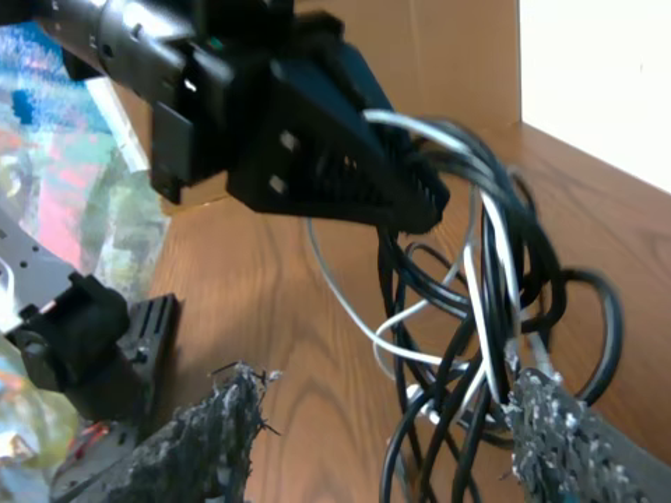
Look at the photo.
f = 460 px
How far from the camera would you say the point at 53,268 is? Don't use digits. Forty-three centimetres.
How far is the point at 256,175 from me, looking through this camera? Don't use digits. Nineteen centimetres.
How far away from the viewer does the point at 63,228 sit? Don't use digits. Ninety-eight centimetres.
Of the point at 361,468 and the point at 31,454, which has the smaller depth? The point at 361,468.
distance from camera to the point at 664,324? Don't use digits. Forty-three centimetres.
